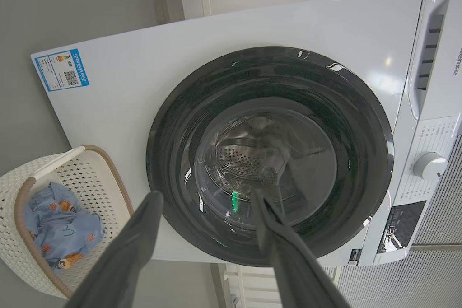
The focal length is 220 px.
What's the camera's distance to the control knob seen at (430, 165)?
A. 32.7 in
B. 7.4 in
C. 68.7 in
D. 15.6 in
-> D
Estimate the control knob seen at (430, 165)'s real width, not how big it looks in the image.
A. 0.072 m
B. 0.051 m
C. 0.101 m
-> B
